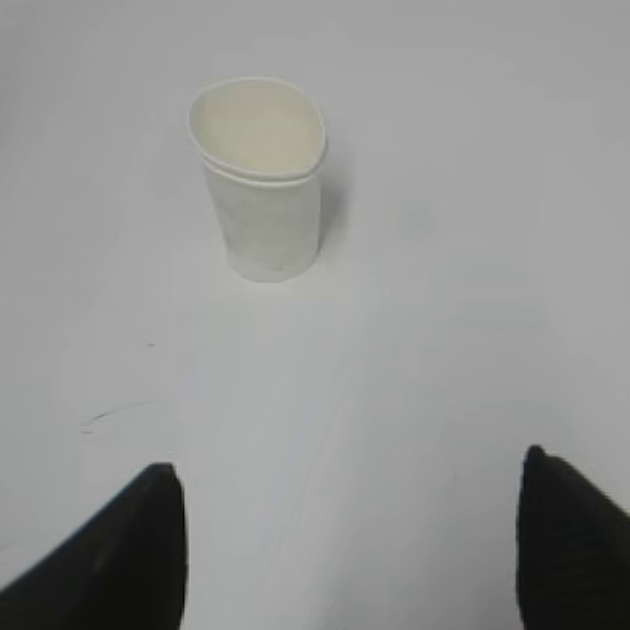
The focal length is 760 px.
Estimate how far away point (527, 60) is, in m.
0.551
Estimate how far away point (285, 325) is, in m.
0.416
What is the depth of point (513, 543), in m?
0.348
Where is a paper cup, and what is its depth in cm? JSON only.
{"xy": [255, 128], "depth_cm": 41.4}
